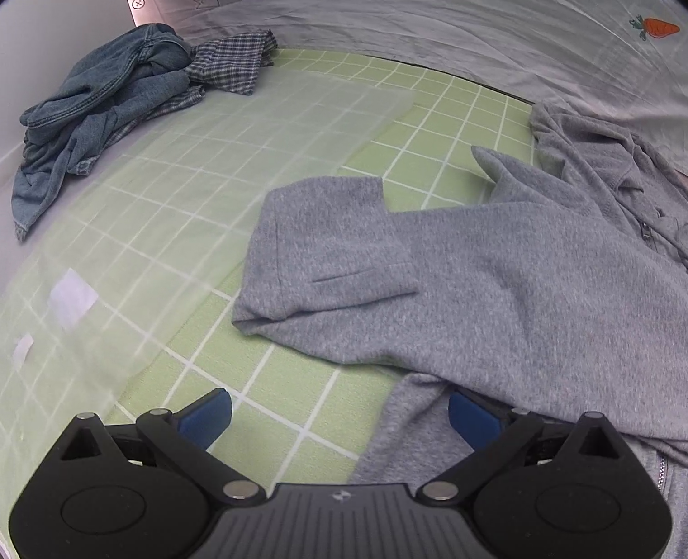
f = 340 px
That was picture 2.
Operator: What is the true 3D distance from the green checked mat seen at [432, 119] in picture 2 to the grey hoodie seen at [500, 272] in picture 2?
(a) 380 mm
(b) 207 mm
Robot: (b)
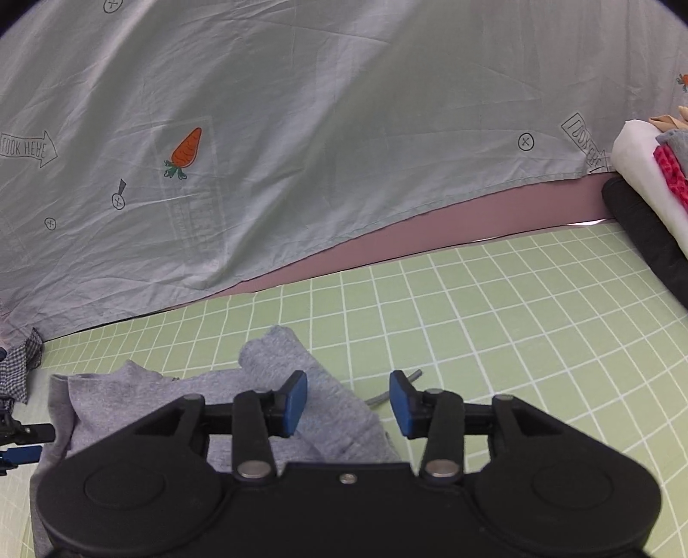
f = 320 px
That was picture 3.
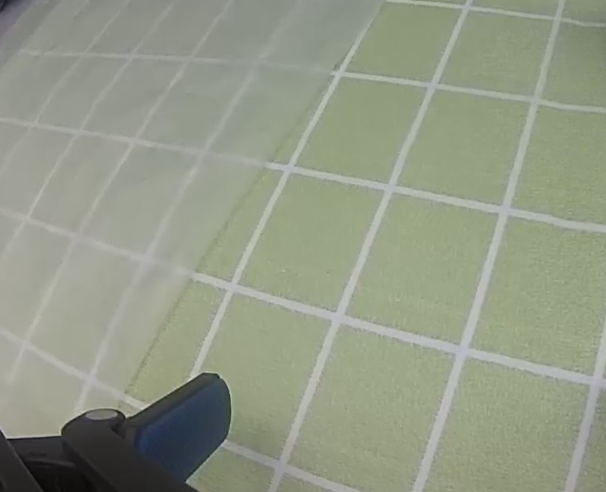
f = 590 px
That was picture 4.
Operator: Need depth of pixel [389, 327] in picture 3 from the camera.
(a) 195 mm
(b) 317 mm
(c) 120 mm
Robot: (b)
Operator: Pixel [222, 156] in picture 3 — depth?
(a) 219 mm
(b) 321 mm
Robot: (b)
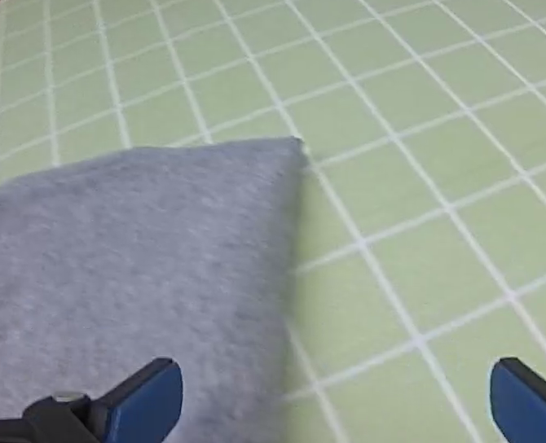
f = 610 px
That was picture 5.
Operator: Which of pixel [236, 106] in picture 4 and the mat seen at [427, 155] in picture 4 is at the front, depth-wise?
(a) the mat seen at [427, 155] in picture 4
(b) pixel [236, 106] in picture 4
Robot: (a)
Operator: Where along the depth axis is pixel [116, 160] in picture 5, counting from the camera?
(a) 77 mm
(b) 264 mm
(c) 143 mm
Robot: (b)
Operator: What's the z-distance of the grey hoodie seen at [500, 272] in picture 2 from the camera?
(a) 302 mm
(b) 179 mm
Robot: (b)
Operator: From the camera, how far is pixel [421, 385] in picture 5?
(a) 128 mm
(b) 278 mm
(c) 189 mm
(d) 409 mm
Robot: (c)
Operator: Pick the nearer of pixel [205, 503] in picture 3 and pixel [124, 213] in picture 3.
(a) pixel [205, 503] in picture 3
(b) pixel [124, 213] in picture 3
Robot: (a)
